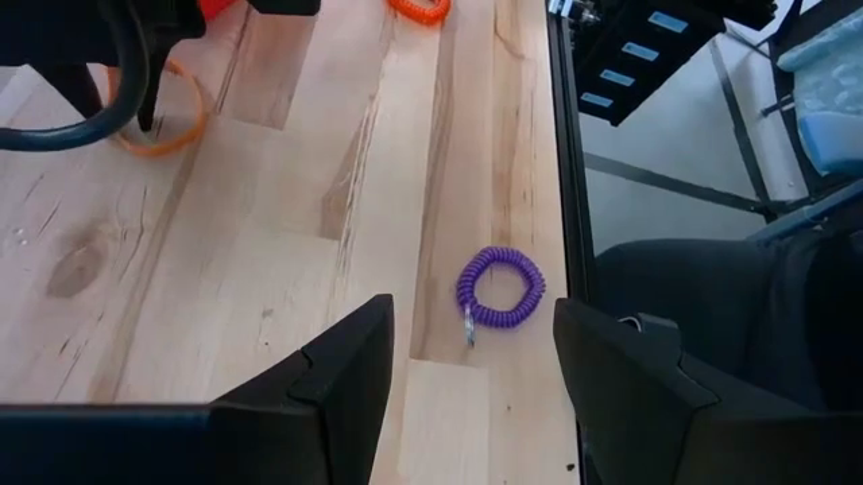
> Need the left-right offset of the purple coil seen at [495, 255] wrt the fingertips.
Right 1.0 inches
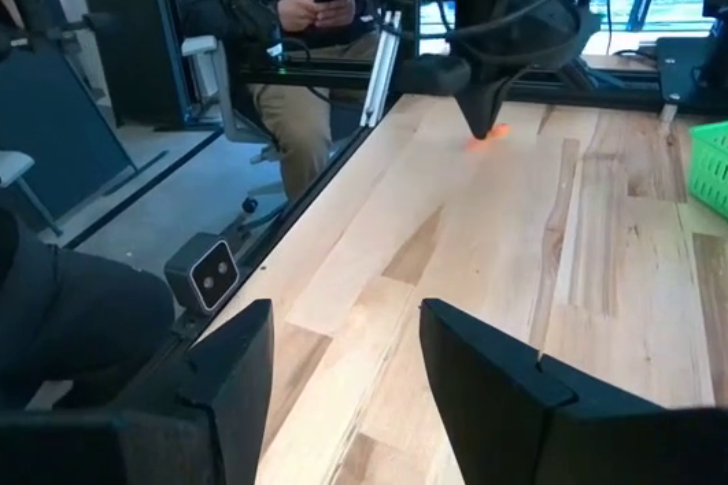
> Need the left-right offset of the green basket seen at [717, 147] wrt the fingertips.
Right 12.1 inches
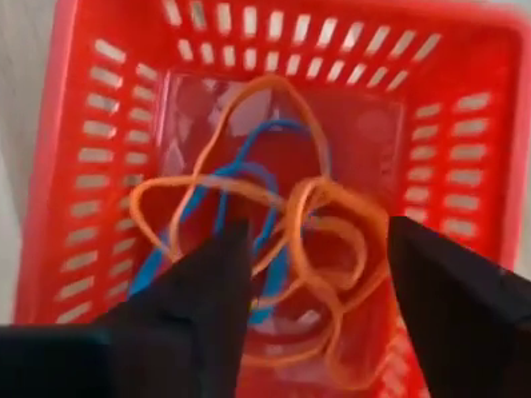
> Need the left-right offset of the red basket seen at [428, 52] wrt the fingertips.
Right 1.1 inches
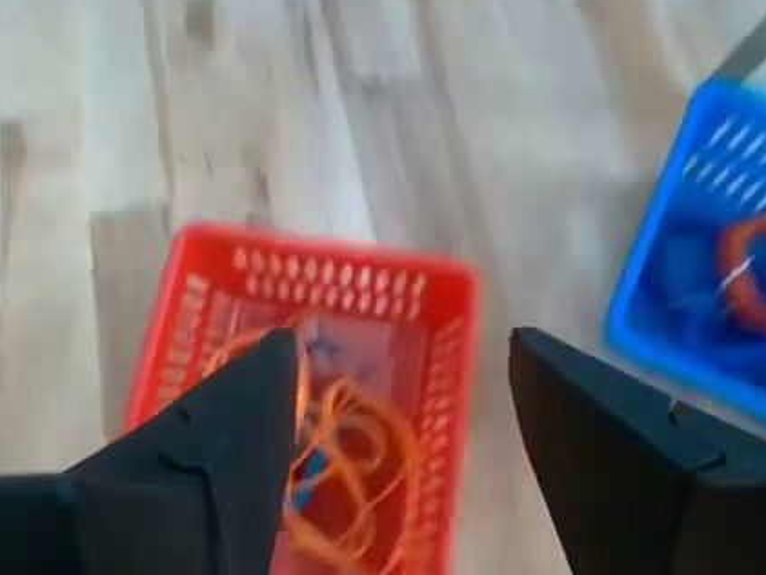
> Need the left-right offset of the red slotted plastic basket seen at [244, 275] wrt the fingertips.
Left 2.2 inches
